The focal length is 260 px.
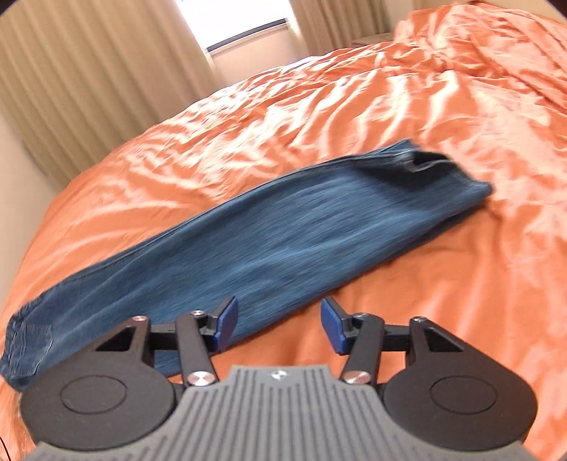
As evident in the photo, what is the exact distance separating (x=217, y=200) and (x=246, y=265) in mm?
157

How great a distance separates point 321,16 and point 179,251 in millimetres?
1614

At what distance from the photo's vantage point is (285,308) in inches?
9.73

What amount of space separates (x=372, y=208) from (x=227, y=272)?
189mm

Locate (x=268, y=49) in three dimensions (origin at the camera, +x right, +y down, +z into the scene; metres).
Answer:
(-0.073, -1.184, 1.369)

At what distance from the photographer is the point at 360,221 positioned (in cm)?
28.9

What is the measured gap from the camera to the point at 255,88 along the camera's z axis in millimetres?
765

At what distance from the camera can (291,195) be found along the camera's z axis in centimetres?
35.9

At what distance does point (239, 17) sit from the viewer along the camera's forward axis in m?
1.274

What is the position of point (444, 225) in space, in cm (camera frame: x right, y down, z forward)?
(18.0, -1.3, 25.0)

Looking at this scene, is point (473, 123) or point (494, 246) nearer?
point (494, 246)

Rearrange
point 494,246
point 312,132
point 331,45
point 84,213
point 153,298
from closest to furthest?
point 494,246 → point 153,298 → point 312,132 → point 84,213 → point 331,45

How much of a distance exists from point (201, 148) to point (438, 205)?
0.526 m

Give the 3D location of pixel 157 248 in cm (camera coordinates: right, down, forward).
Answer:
(-19.1, 1.8, 38.6)

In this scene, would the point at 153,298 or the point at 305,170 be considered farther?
the point at 305,170

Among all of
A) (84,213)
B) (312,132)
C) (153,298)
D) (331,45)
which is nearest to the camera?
(153,298)

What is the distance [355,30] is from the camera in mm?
1284

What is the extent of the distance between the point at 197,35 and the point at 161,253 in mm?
1418

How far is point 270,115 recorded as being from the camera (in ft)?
1.794

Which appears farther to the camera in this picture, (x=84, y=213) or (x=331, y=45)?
(x=331, y=45)

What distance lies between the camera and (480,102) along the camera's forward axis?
1.170ft

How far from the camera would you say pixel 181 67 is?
1.217m

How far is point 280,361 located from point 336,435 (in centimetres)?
19.5
